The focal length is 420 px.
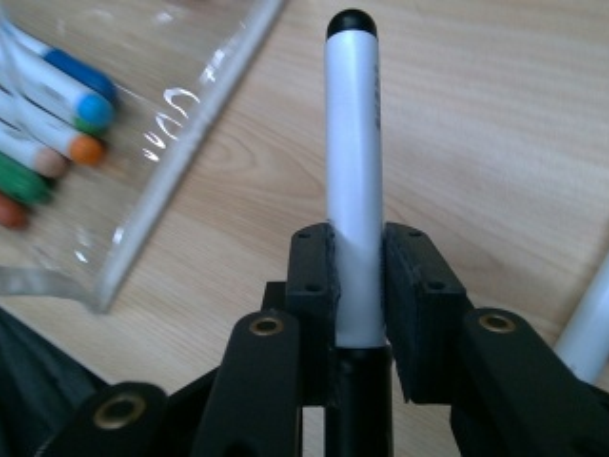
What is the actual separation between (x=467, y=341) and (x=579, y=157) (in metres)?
0.137

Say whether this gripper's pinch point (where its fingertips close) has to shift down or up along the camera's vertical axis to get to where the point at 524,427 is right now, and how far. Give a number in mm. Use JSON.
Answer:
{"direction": "down", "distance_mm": 17}

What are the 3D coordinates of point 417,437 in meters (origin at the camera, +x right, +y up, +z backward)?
(0.042, -0.078, -0.152)

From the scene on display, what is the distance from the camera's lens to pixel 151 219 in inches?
7.80

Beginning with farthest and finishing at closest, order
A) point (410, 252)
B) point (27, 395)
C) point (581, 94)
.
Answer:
point (27, 395) > point (581, 94) > point (410, 252)

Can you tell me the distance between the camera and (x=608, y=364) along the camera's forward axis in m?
0.142

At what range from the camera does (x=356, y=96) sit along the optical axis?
0.101 metres

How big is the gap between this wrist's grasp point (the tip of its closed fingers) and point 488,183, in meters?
0.089

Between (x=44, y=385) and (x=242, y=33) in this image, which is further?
(x=44, y=385)

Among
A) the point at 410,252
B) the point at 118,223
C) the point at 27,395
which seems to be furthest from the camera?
the point at 27,395

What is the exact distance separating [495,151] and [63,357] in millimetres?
263

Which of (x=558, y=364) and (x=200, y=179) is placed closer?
(x=558, y=364)

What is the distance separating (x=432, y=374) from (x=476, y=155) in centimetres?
12.4

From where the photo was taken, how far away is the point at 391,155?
18.2 cm

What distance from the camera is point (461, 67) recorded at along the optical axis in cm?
18.4

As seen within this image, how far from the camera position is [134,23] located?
0.784ft

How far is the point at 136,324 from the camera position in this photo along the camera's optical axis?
0.627 ft

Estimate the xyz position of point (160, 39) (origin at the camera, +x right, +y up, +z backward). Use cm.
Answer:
(-7.9, 10.5, -23.1)

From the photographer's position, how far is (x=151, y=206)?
0.199 m

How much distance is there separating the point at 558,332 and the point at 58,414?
267 millimetres

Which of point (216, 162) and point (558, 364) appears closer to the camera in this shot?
point (558, 364)

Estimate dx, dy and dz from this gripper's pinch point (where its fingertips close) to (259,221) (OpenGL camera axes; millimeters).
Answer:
(-33, 10, -77)

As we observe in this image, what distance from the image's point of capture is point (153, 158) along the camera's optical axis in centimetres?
21.2

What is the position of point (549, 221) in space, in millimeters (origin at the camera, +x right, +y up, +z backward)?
(97, 3, -159)

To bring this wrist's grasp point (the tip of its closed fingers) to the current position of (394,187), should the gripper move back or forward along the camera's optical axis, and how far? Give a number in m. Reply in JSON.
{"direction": "forward", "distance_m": 0.066}

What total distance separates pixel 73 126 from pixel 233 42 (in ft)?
0.304

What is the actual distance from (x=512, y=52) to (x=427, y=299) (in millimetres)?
159
